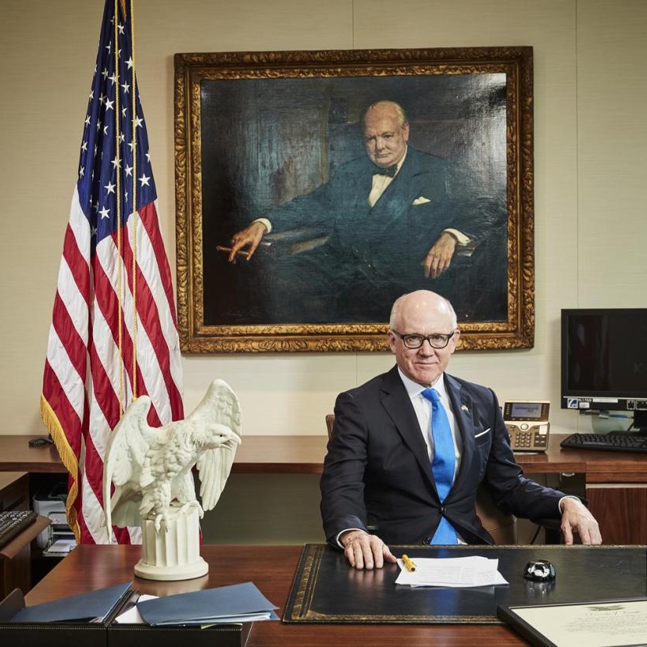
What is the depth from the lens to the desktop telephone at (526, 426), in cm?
368.2
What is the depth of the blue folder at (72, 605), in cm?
168.9
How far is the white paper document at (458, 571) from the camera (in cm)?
195.7
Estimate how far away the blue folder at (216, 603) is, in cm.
170.0
